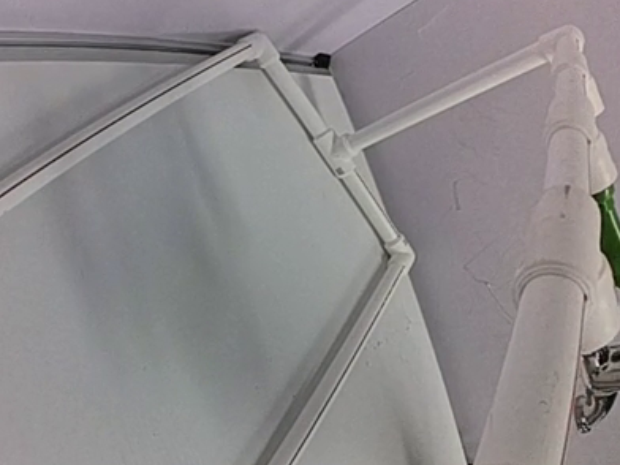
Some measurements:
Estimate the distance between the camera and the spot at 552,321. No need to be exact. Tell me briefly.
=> The camera is 14 centimetres from the spot at 552,321.
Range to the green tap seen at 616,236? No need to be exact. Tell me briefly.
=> The depth is 31 centimetres.
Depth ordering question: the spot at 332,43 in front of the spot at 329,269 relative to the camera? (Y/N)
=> N
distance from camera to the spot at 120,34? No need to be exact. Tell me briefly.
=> Roughly 57 centimetres.
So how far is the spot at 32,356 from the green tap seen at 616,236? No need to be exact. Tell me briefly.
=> That's roughly 44 centimetres.
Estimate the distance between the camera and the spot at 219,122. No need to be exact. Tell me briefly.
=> About 63 centimetres from the camera.
